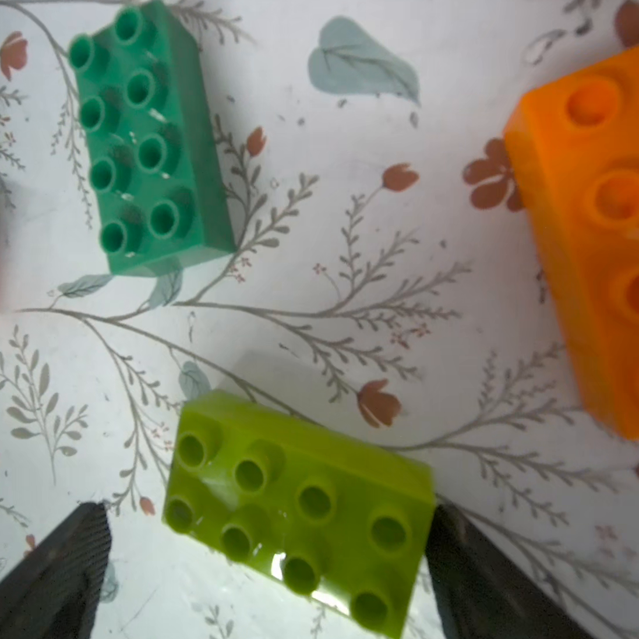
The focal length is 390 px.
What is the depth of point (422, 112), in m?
0.101
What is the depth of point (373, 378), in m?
0.106
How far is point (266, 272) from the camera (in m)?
0.116
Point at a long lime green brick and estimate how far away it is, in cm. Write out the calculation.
Location: (313, 507)
Edge pixels: (171, 464), (421, 556)
Size in the image = √((421 - 171)² + (556 - 464)²) = 266 px
Real size ≈ 6.1 cm
Distance from the camera = focal length × real size / size in the image = 390 × 6.1 / 266 = 8.9 cm
